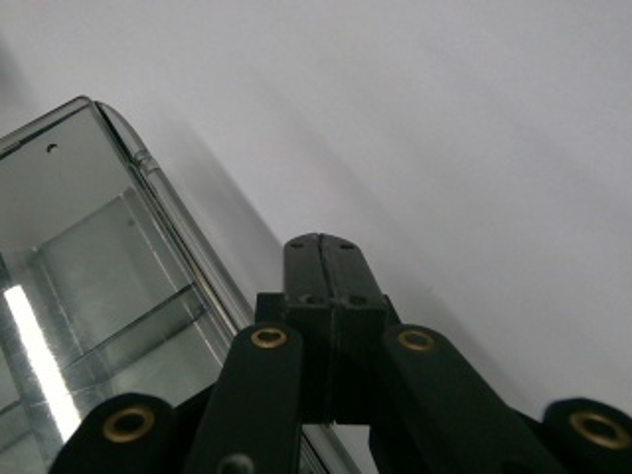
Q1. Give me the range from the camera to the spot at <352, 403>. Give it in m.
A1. The depth is 0.077m.

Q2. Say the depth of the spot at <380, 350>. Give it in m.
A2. That's 0.071m.

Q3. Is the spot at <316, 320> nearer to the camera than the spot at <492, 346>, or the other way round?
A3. The spot at <316, 320> is the nearer one.

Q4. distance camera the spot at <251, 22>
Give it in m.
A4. Around 0.196m.

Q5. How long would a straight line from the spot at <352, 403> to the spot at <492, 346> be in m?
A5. About 0.079m, straight-line.

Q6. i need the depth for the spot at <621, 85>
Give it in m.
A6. Roughly 0.172m.

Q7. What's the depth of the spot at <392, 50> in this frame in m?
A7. Close to 0.185m.

